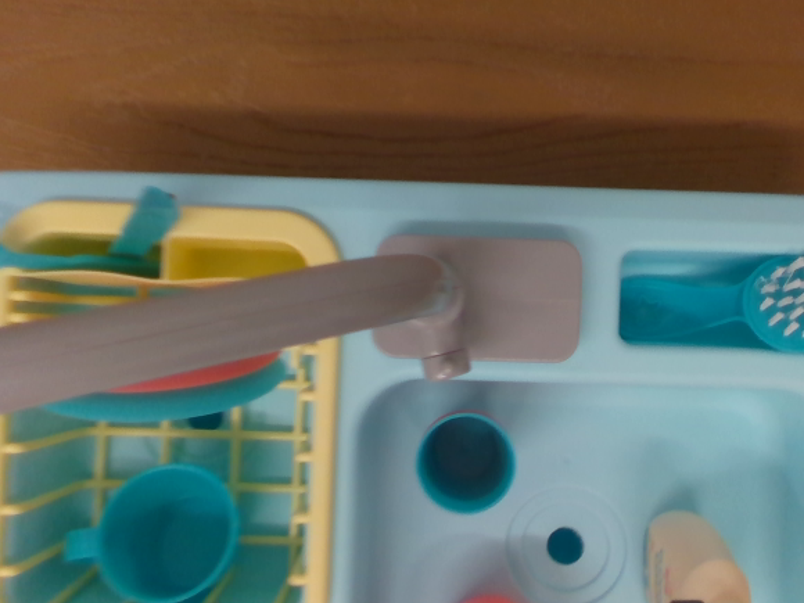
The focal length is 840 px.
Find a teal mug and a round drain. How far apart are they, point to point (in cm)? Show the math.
Teal mug: pixel (167, 535), depth ≈ 40.6 cm
Round drain: pixel (564, 545), depth ≈ 41.4 cm
Gap across the image ≈ 19.1 cm
Depth gap = 41.4 - 40.6 = 0.8 cm
Total distance = sqrt(gap across the image^2 + depth gap^2) = sqrt(19.1^2 + 0.8^2) = 19.1 cm
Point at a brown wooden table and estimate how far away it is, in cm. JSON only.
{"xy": [444, 61], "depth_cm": 45.5}
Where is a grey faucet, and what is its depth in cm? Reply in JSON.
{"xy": [207, 325], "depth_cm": 18.7}
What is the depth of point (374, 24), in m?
0.455
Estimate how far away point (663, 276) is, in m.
0.390
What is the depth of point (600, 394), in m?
0.412
